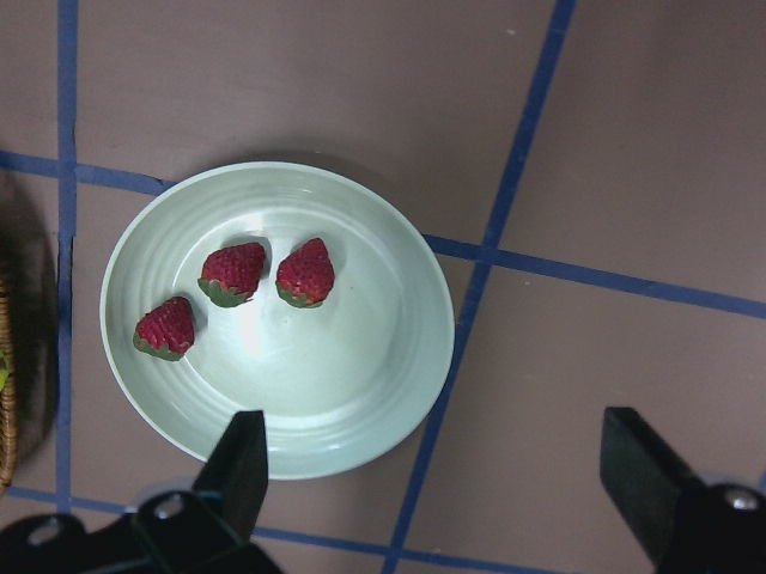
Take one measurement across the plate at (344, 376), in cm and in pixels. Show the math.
True size ~ 19.6 cm
Edge pixels: (105, 275), (449, 361)
Size in the image = sqrt((449 - 105)**2 + (361 - 275)**2) = 355 px
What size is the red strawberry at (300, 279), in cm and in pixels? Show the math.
True size ~ 3.2 cm
Edge pixels: (277, 291), (331, 264)
Size in the image = sqrt((331 - 277)**2 + (291 - 264)**2) = 60 px
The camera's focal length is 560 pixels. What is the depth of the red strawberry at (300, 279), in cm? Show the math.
Depth = focal length * true size / size in the image = 560 * 3.2 / 60 = 29.9 cm
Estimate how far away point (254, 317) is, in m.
0.334
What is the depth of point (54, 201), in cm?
31.4
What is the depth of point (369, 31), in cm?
28.0
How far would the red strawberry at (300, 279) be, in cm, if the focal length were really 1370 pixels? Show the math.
Depth = focal length * true size / size in the image = 1370 * 3.2 / 60 = 73.1 cm
